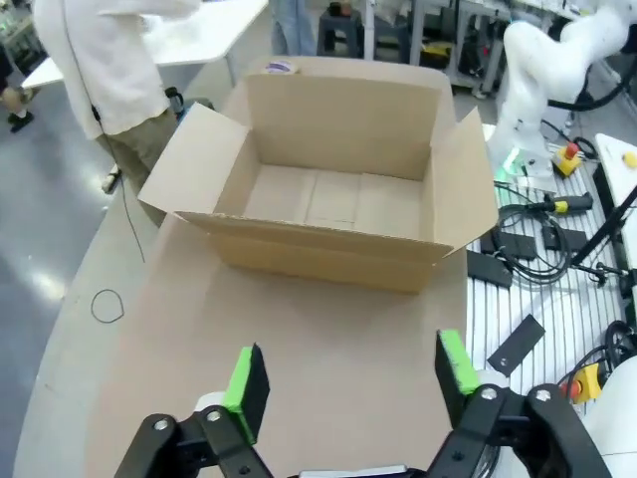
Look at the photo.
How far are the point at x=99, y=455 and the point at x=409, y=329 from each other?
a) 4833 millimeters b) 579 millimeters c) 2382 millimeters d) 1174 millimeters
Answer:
b
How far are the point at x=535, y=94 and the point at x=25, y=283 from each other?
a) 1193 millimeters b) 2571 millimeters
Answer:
b
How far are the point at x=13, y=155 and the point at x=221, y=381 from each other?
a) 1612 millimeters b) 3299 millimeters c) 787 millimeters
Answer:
b
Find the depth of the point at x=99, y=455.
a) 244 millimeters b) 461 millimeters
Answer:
b
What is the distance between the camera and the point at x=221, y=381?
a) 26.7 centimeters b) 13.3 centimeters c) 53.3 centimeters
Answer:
c
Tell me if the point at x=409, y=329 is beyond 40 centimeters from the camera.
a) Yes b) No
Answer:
a
